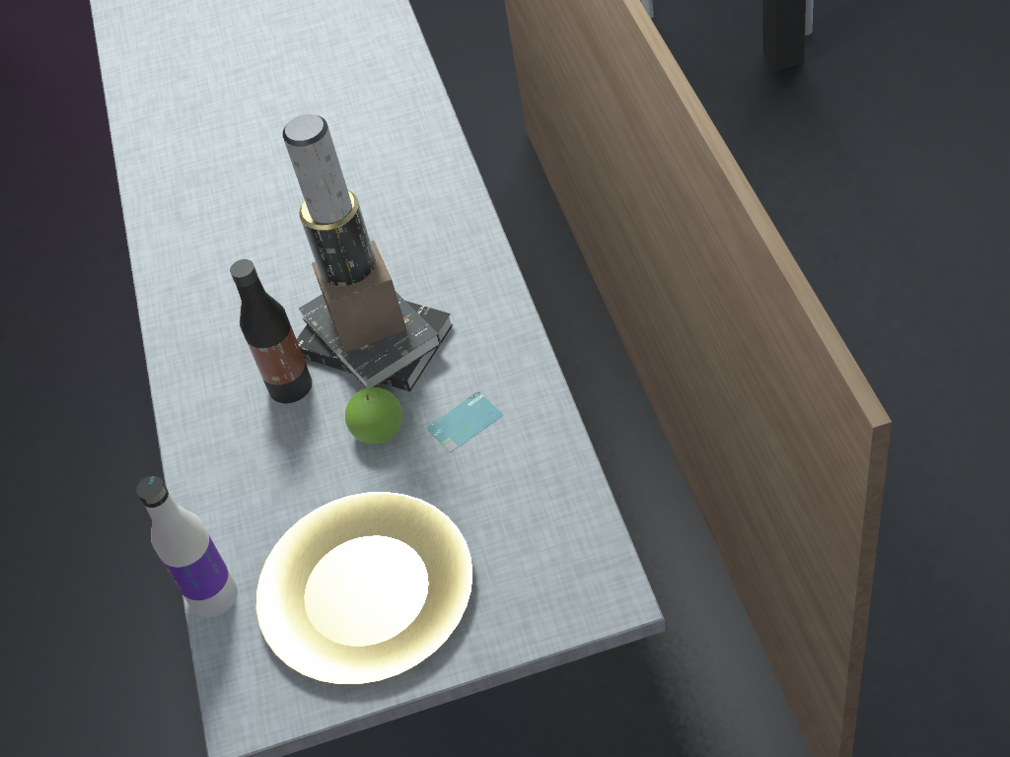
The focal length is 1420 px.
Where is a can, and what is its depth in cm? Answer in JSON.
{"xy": [317, 169], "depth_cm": 164.2}
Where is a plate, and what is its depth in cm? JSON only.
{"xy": [364, 587], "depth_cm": 168.2}
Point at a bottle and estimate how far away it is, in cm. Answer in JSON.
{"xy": [270, 337], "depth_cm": 178.2}
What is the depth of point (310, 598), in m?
1.683
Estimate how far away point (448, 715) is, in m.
2.336
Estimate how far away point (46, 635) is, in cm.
254.3
